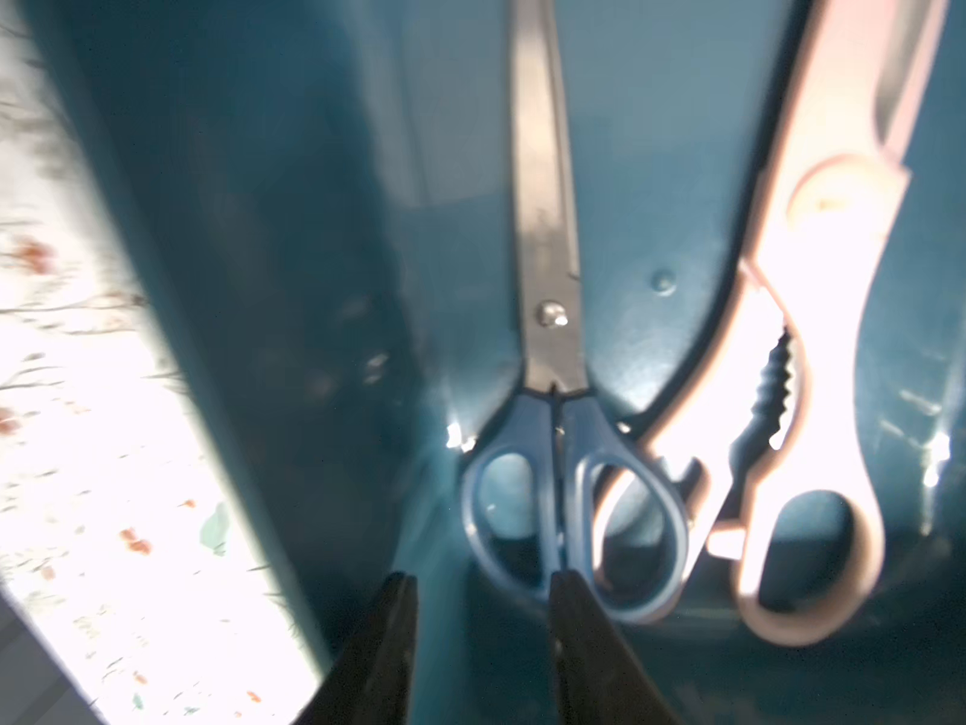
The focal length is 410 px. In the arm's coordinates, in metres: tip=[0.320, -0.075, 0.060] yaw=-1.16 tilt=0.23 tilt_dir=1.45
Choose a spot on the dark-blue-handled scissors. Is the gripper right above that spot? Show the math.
Dark-blue-handled scissors: pixel (556, 429)
Where the gripper would land: (503, 473)
Gap right in the image ≈ 0.016 m
Gap up in the image ≈ 0.020 m
Image right, in the arm's axes = (cos(yaw), sin(yaw)) = (cos(-1.16), sin(-1.16)) = (0.399, -0.917)
Image up, in the arm's axes = (-sin(yaw), cos(yaw)) = (0.917, 0.399)
Move = gap right × image right + gap up × image up = 0.016 × (0.399, -0.917) + 0.020 × (0.917, 0.399) = (0.025, -0.007) m
Goal = tip + move = (0.320, -0.075) + (0.025, -0.007) = (0.345, -0.082) m
Length of the move = √(0.025² + (-0.007)²) = 0.026 m
Lined up (within 0.02 m)? 0.026 ≥ 0.02, so no
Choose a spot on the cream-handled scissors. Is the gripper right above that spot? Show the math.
Cream-handled scissors: pixel (834, 179)
Where the gripper would land: (503, 473)
Gap right in the image ≈ 0.069 m
Gap up in the image ≈ 0.083 m
Image right, in the arm's axes = (cos(yaw), sin(yaw)) = (cos(-1.16), sin(-1.16)) = (0.399, -0.917)
Image up, in the arm's axes = (-sin(yaw), cos(yaw)) = (0.917, 0.399)
Move = gap right × image right + gap up × image up = 0.069 × (0.399, -0.917) + 0.083 × (0.917, 0.399) = (0.104, -0.030) m
Goal = tip + move = (0.320, -0.075) + (0.104, -0.030) = (0.424, -0.105) m
Length of the move = √(0.104² + (-0.030)²) = 0.108 m
Lined up (within 0.02 m)? 0.108 ≥ 0.02, so no
